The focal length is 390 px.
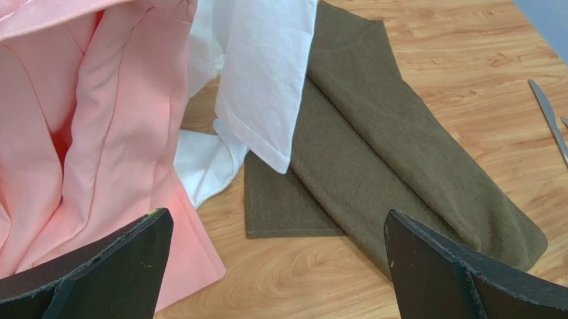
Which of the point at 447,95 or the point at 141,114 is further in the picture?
the point at 447,95

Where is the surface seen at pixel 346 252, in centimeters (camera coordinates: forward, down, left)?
(46.2, 11.2, -7.5)

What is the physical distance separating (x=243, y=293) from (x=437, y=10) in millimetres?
655

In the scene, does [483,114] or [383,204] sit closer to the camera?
[383,204]

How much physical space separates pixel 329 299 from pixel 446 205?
20.8 cm

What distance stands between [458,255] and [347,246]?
38.0 cm

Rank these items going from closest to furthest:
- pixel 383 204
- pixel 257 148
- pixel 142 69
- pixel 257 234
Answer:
1. pixel 142 69
2. pixel 257 148
3. pixel 257 234
4. pixel 383 204

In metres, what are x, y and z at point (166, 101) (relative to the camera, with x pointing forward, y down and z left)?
(0.315, -0.047, 0.096)

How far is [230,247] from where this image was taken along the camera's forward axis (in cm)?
43.5

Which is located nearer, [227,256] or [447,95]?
[227,256]

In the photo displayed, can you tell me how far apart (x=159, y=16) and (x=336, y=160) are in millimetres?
322

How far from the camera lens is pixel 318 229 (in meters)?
0.467

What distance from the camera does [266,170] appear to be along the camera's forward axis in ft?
1.623

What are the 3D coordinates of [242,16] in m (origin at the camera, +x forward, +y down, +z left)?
(0.294, -0.108, 0.032)

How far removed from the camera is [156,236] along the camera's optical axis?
0.129 meters

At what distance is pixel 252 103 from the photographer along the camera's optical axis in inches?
13.08

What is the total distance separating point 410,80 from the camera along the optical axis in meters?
0.642

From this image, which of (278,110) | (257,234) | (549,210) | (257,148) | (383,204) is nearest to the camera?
(278,110)

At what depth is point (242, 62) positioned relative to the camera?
0.315 meters

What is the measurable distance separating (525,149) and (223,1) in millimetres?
533

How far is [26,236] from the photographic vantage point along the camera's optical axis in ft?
1.087

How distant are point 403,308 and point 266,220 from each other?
34.0 cm

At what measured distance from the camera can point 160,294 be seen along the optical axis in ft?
1.242
